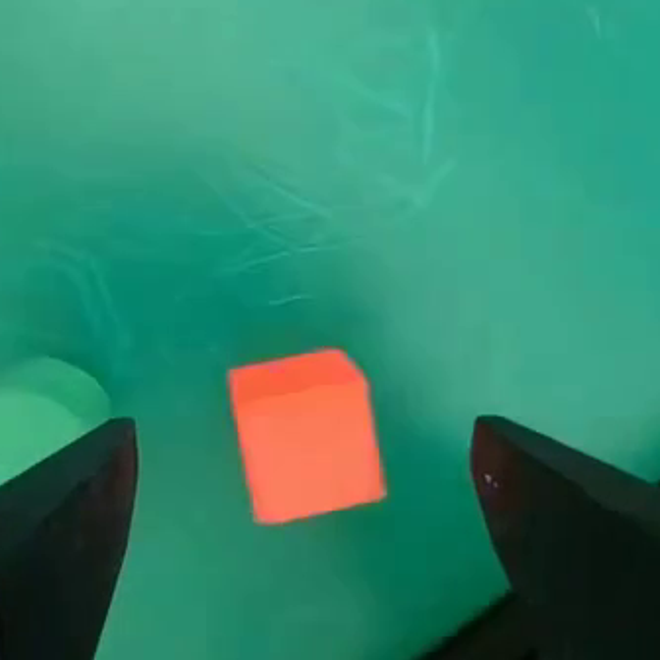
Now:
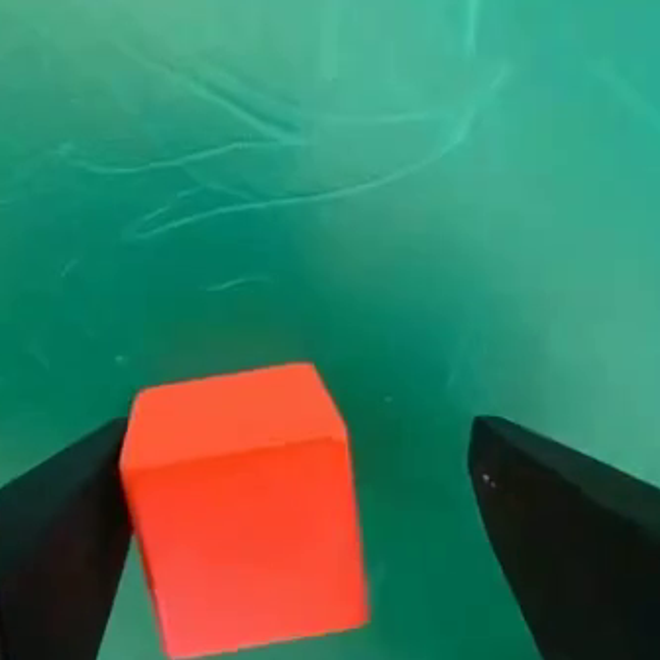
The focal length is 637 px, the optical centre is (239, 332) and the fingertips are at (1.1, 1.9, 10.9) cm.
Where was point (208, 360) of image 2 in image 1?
[271, 348]
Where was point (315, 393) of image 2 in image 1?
[344, 367]
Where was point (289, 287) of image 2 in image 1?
[321, 300]
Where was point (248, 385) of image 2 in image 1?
[299, 360]
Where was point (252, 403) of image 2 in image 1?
[304, 368]
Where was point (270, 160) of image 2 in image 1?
[307, 222]
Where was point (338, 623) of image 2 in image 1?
[366, 497]
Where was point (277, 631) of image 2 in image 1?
[326, 503]
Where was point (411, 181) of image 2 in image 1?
[394, 232]
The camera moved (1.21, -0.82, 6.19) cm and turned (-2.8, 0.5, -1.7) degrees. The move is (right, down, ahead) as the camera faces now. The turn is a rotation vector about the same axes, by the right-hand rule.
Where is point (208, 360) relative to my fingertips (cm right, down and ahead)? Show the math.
In image 1: (271, 348)
Lens distortion: small
With the camera's turn undone = (271, 348) rotated by (2.8, -0.5, 1.7) degrees = (265, 318)
Parallax in x = 265 - 208 = 57 px
Pixels from centre = 265 - 239 = 26 px
Depth = (focal length × move right - pixels from centre × move ahead) / parallax = (637 × 1.21 - 26 × 6.19) / 57 = (770.77 - 160.94) / 57 = 609.83 / 57 = 10.7 cm
Right of the camera = (x - centre x) × depth / focal length = (208 - 239) × 10.7 / 637 = -0.5 cm
Down from the camera = (y - centre y) × depth / focal length = (360 - 332) × 10.7 / 637 = 0.5 cm
Offset = (right, down, depth) - fingertips = (-0.5, 0.5, 10.7) - (1.1, 1.9, 10.9) = (-1.6, -1.4, -0.2) cm
If I closed now, would that point be between the fingertips? maybe
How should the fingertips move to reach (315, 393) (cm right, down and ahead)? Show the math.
In image 1: (344, 367)
Lens distortion: small
With the camera's turn undone = (344, 367) rotated by (2.8, -0.5, 1.7) degrees = (338, 339)
Parallax in y = 339 - 393 = -54 px
Pixels from centre = 339 - 332 = 7 px
Depth = (focal length × move down - pixels from centre × move ahead) / parallax = (637 × (-0.82) - 7 × 6.19) / (-54) = (-522.34 - 43.33) / (-54) = -565.67 / (-54) = 10.5 cm
Right of the camera = (x - centre x) × depth / focal length = (315 - 239) × 10.5 / 637 = 1.3 cm
Down from the camera = (y - centre y) × depth / focal length = (393 - 332) × 10.5 / 637 = 1.0 cm
Offset = (right, down, depth) - fingertips = (1.3, 1.0, 10.5) - (1.1, 1.9, 10.9) = (0.2, -0.9, -0.4) cm
If I closed now, would that point be between the fingertips? yes
